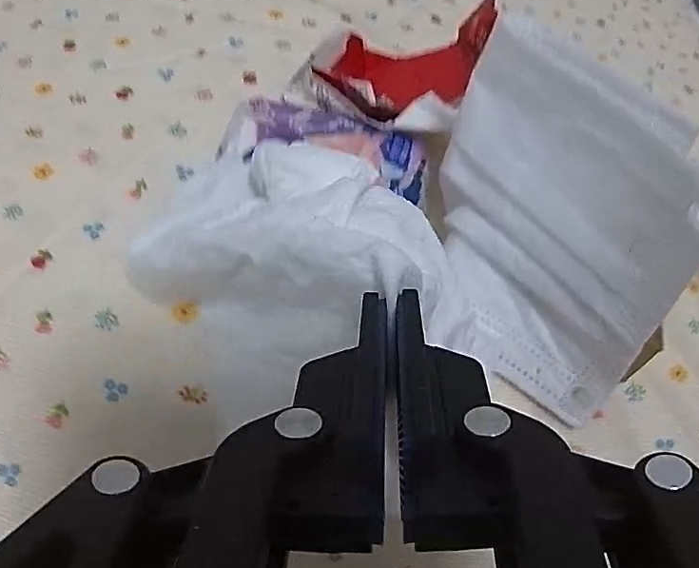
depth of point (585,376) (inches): 6.8
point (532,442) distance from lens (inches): 3.1
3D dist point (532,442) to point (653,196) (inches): 3.4
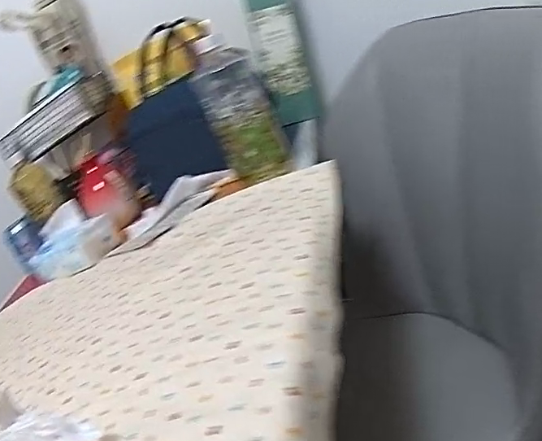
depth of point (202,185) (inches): 31.7
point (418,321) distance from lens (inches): 30.5
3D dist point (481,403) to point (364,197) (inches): 14.5
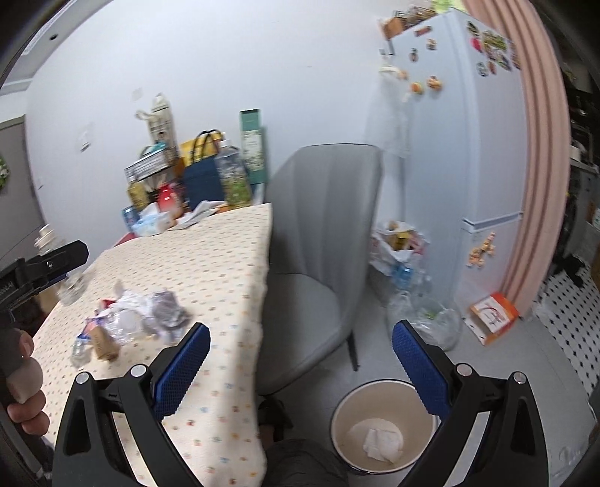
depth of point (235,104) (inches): 35.2
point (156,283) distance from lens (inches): 16.1
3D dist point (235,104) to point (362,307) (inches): 49.7
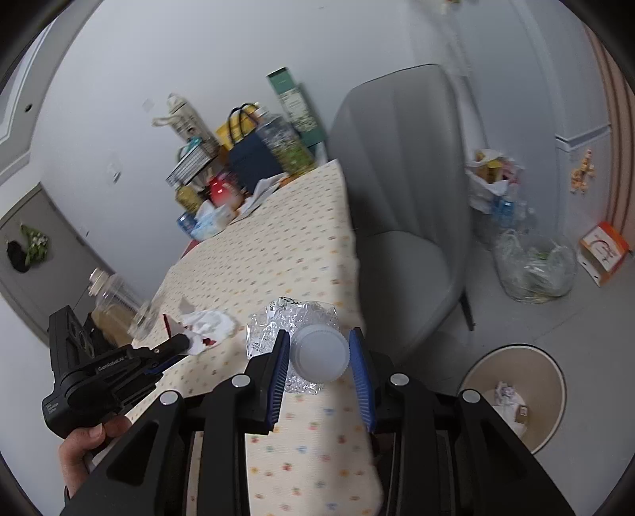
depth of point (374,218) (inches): 30.1
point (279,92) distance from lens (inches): 29.5
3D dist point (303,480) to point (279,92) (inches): 41.9
